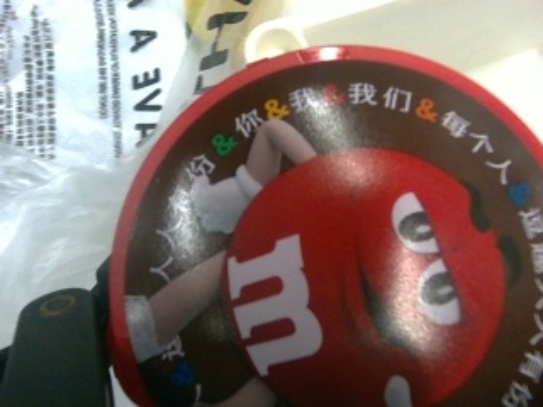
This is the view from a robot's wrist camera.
Guess how far the candy tub at x=350, y=229 is from the lens.
63 millimetres
Give me the depth of the point at x=498, y=321.
61 millimetres
For this image, determine the depth of the point at x=416, y=324.
61 millimetres
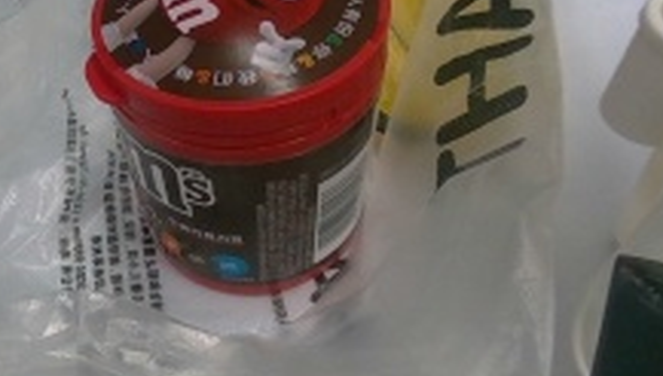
Guess how far the jar at x=242, y=102 is from the lens.
125 millimetres
Give me the depth of the point at x=316, y=230.
165 millimetres
For this image, determine the depth of the point at x=520, y=239.
136 millimetres
